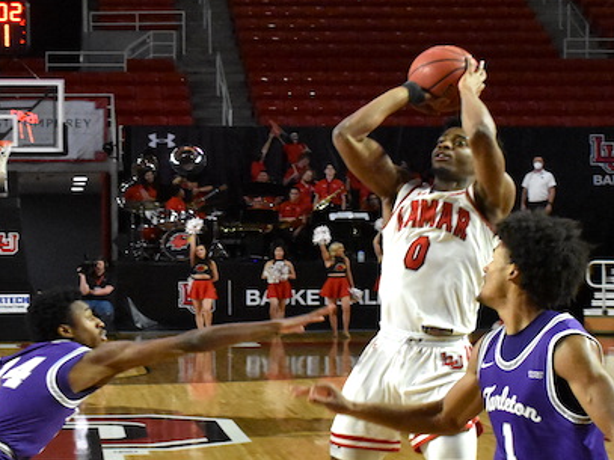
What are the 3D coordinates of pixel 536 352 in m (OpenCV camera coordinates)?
(0.59, 0.32, 3.89)

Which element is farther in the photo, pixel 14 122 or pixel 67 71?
pixel 67 71

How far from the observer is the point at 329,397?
4.05 meters

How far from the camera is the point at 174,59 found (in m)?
27.4

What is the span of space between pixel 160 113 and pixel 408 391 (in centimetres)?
1969

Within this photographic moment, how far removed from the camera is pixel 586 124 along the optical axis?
24294 mm

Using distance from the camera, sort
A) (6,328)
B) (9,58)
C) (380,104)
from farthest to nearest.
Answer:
(9,58) → (6,328) → (380,104)

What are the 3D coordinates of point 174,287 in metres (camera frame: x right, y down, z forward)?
(-1.92, 0.83, 21.59)

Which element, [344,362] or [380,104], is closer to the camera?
[380,104]

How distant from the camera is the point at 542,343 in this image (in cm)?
388

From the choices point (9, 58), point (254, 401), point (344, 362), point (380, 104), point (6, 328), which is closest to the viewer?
point (380, 104)

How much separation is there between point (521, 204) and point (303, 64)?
5.75 metres

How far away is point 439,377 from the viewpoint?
18.6ft

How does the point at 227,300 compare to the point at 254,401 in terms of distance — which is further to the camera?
the point at 227,300

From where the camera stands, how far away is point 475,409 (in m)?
4.25

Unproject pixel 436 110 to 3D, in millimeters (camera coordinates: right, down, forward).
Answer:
(484, -446, 5662)

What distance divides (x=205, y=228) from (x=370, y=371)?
1654 centimetres

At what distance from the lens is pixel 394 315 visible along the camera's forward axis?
5740 mm

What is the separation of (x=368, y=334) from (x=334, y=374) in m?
6.36

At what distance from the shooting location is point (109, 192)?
2256 centimetres

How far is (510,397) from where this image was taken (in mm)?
3928

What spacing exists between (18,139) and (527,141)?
26.0 ft

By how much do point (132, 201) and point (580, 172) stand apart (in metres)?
7.17
